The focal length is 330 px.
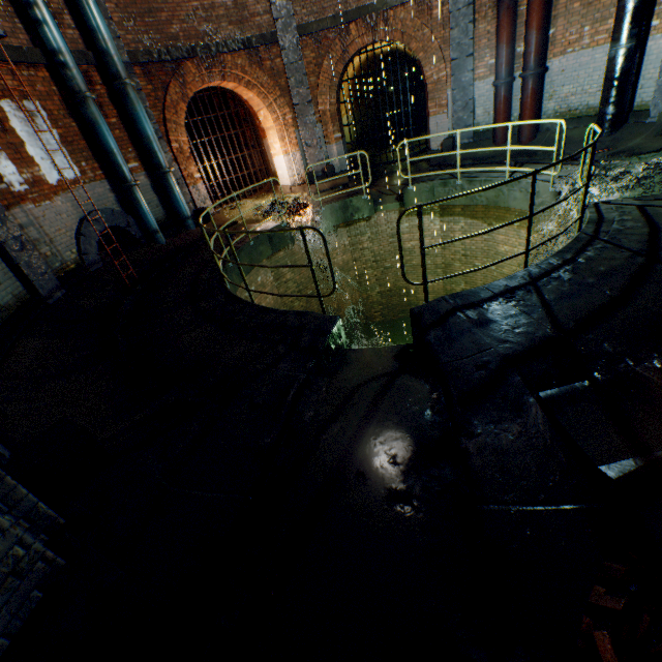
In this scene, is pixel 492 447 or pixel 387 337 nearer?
pixel 492 447

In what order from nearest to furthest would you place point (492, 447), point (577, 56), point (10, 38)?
point (492, 447) < point (10, 38) < point (577, 56)

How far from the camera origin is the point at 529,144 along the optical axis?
1012 centimetres

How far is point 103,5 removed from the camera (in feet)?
27.4

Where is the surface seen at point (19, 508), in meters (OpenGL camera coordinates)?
(-1.92, -1.09, -2.04)

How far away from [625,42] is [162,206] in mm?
12583

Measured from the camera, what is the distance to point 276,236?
983 centimetres

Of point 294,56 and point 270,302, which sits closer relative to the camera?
point 270,302

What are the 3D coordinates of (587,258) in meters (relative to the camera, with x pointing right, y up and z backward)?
(3.34, 0.95, -4.32)

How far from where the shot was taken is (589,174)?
181 inches

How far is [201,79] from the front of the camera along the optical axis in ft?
34.4

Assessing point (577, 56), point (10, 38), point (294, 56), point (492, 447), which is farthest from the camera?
point (294, 56)

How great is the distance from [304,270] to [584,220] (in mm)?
7719

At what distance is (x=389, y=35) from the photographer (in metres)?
11.0

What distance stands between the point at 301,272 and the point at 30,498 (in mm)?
9675

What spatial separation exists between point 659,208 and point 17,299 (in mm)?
10751

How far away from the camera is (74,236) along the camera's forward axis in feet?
25.8

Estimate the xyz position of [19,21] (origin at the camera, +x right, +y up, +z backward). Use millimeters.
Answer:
(-6709, 6665, -7121)

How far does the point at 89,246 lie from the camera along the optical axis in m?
8.02

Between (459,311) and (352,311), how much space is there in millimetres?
9043

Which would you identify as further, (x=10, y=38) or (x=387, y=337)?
(x=387, y=337)

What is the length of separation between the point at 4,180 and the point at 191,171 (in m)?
5.30

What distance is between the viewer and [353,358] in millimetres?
4355
